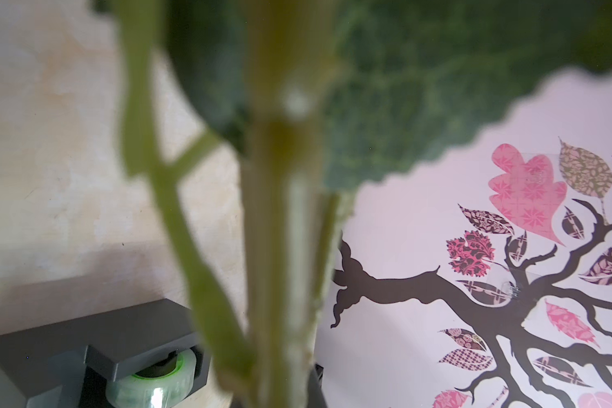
fingertips → the tape roll at column 137, row 394:
0.100 meters
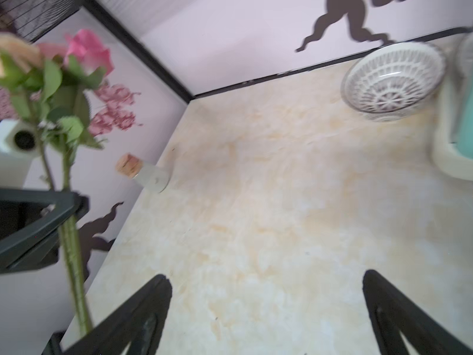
fingertips → the bouquet at column 45, row 73:
0.321 meters
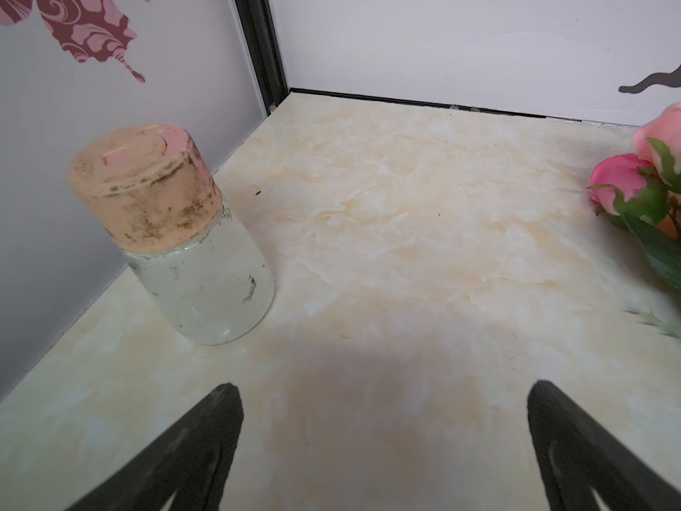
fingertips → the rose bouquet at column 669, row 193:
0.259 meters
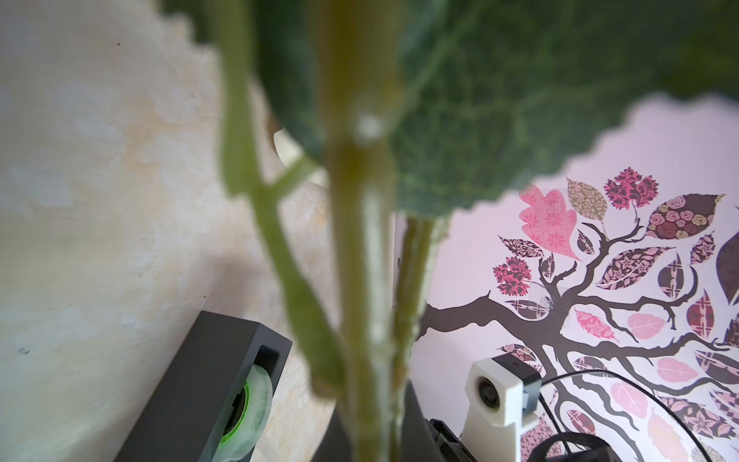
fingertips → the tape roll at column 244, row 429:
0.111 meters
